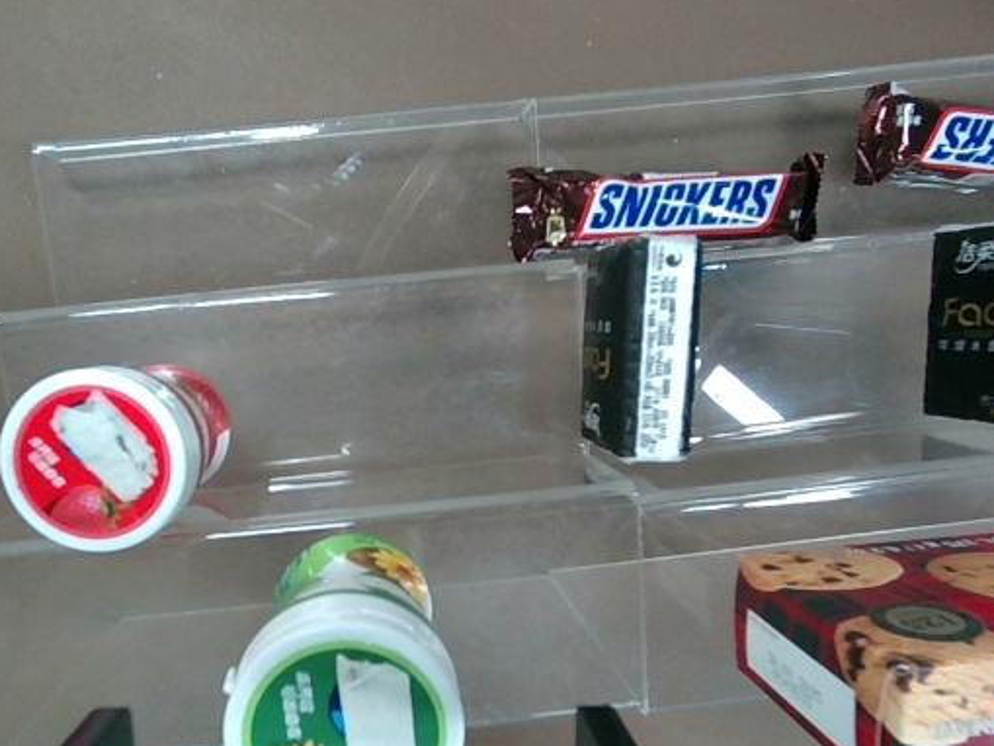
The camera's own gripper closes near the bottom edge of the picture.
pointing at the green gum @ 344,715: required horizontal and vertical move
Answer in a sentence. The sideways and vertical offset from the gripper's axis to the green gum @ 344,715 is 0.2 inches to the left and 0.2 inches down.
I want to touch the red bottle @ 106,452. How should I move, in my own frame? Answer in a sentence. The gripper-frame move from the fingertips to the red bottle @ 106,452 is 3.0 inches to the left, 1.8 inches up and 2.7 inches forward.
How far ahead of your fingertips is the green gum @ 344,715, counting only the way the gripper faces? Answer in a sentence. Moving straight along its axis, the tool tip reaches the level of the green gum @ 344,715 after 0.4 inches.
